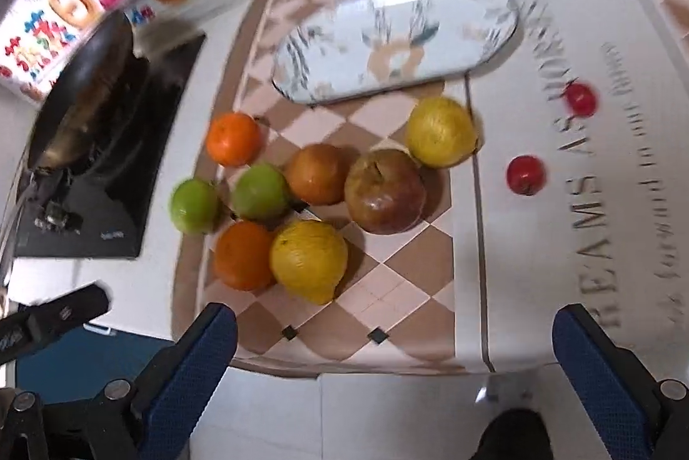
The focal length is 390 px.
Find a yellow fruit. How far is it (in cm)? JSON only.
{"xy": [307, 250], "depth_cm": 28.2}
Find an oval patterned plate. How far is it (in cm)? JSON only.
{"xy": [436, 27], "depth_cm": 39.3}
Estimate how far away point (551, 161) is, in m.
0.301
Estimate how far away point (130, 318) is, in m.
0.391
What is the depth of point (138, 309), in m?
0.391
